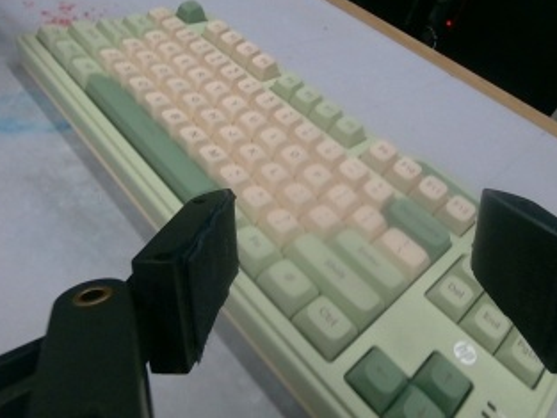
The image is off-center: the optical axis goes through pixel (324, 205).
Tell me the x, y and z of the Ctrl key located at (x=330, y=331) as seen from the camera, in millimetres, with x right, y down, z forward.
(2, 50, 152)
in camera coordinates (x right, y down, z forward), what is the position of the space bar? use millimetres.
(-70, -15, 191)
